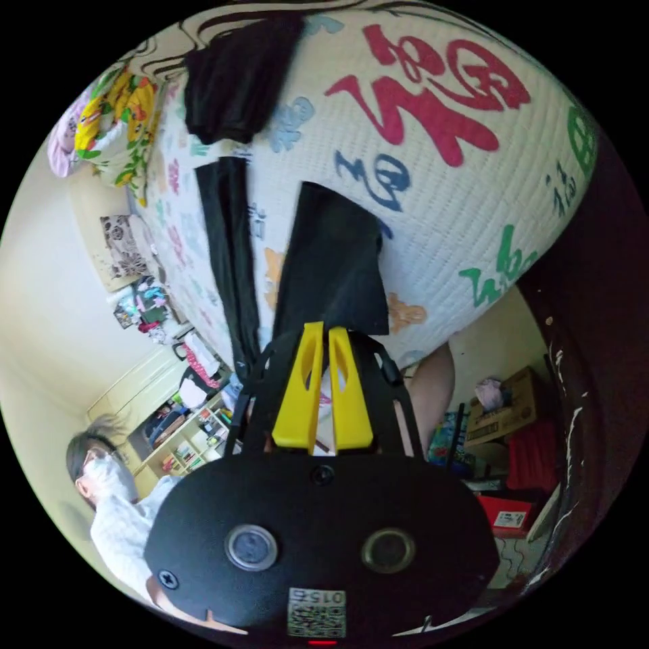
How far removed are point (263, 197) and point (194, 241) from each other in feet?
1.196

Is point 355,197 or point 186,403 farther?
point 186,403

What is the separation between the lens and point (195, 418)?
211.8 centimetres

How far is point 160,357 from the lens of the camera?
220.5 centimetres

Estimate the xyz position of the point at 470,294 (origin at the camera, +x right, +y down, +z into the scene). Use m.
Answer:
(0.156, -0.036, 0.170)

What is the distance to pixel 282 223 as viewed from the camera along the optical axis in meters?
0.240

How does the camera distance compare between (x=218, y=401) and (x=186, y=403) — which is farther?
(x=218, y=401)

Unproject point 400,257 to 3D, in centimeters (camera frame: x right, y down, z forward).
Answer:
(7.7, -7.4, 18.3)

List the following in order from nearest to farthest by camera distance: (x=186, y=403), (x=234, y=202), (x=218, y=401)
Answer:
1. (x=234, y=202)
2. (x=186, y=403)
3. (x=218, y=401)

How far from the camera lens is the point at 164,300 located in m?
1.500

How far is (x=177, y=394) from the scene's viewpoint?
2.159m

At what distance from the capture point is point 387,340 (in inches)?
10.46

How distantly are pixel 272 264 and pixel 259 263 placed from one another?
0.037m

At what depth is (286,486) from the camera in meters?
0.041

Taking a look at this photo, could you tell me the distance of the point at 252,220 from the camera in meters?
0.269

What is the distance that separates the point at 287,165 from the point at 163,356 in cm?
324.7

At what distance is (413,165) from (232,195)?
25.7 centimetres

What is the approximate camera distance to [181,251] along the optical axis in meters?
0.558

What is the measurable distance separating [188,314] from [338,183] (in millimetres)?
1443

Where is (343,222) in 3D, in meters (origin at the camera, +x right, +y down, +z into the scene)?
(0.018, -0.117, 0.192)

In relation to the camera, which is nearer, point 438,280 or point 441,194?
point 441,194

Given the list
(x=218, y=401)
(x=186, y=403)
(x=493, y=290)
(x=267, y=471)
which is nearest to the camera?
(x=267, y=471)

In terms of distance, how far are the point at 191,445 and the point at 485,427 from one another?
3478 millimetres
